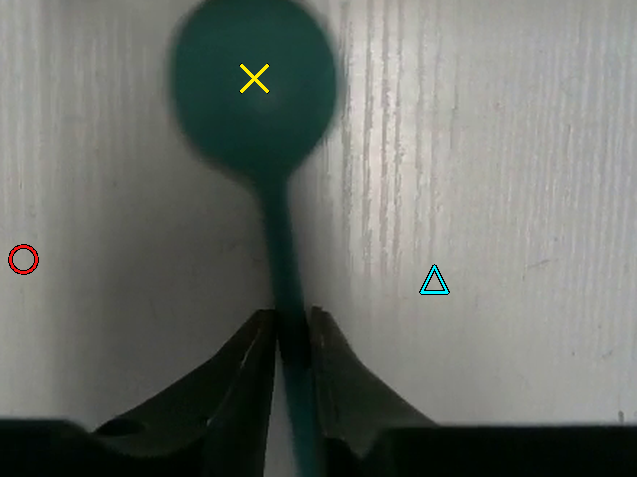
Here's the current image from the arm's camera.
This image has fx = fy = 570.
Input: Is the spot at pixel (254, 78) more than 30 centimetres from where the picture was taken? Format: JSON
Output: {"result": false}
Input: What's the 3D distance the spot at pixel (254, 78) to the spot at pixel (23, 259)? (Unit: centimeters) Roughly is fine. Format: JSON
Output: {"result_cm": 7}
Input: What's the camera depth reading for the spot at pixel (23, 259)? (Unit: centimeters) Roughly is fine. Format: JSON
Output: {"result_cm": 14}
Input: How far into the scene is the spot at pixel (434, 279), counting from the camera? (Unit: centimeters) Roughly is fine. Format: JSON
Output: {"result_cm": 15}
